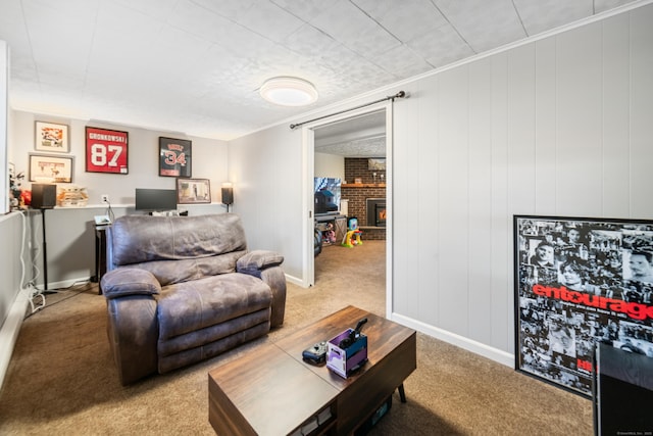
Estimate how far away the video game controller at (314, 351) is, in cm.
137.5
